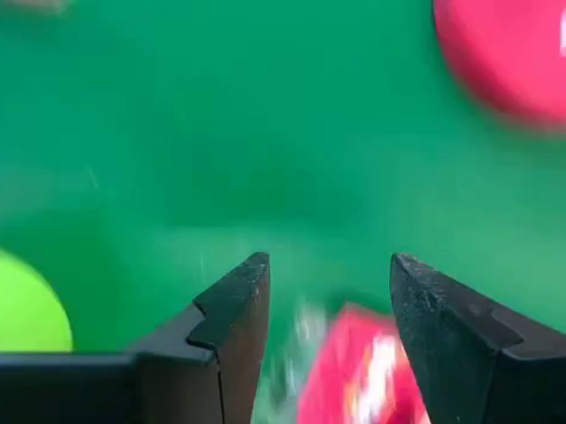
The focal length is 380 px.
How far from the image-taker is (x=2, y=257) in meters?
0.215

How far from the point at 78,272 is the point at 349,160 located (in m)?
0.164

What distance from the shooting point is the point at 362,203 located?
21.8cm

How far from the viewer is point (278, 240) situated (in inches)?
8.64

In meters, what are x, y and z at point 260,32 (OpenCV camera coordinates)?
(-0.012, -0.096, 0.205)

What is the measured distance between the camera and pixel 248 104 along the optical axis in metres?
0.209

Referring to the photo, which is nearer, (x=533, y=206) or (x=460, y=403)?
(x=460, y=403)

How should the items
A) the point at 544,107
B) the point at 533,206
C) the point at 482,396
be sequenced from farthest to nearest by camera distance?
1. the point at 533,206
2. the point at 544,107
3. the point at 482,396

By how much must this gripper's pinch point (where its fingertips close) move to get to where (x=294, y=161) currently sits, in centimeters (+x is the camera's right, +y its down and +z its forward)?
(-1.0, -4.6, 10.6)

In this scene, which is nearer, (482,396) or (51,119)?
(482,396)

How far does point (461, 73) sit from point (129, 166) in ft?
0.621

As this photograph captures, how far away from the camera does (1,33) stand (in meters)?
0.201

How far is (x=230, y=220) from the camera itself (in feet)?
0.713

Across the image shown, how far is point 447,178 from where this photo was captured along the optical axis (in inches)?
8.57

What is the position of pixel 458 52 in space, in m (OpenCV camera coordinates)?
(0.093, -0.085, 0.196)

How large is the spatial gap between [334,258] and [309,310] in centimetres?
3.4

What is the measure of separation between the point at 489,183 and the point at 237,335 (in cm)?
20.1

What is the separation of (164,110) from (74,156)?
0.054 metres

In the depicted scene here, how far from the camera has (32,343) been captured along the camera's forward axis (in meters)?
0.215

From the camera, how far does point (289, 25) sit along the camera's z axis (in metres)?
0.205

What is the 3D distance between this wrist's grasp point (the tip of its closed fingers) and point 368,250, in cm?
11.8

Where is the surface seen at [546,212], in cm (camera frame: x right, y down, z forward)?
(16.0, 0.0, 22.2)

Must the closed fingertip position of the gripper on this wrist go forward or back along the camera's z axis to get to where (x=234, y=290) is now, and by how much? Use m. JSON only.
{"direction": "back", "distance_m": 0.027}

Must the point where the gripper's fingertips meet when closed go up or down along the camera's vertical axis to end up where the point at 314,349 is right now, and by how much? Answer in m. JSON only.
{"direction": "down", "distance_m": 0.063}

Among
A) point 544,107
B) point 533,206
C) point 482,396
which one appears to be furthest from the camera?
point 533,206

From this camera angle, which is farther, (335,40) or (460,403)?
(335,40)
